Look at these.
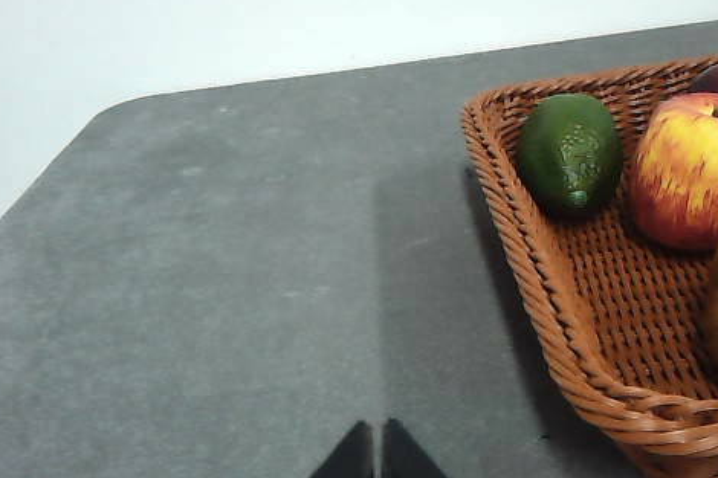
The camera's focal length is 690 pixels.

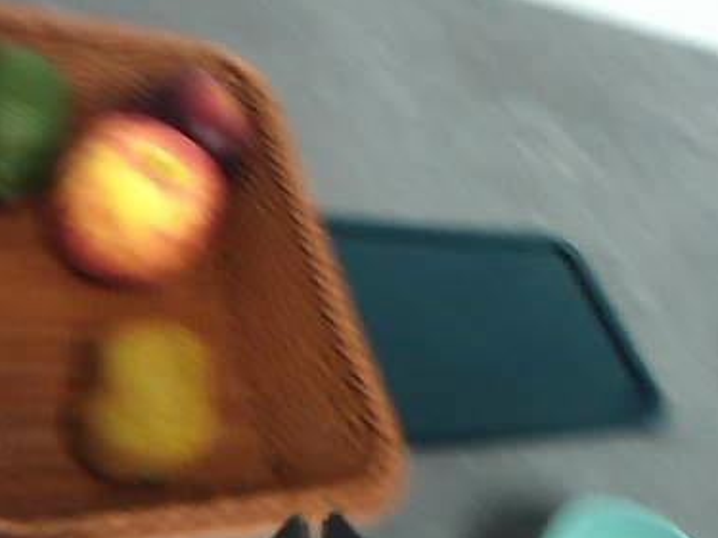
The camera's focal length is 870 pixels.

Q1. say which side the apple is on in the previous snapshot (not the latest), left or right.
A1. right

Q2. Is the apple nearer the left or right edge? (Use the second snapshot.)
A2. left

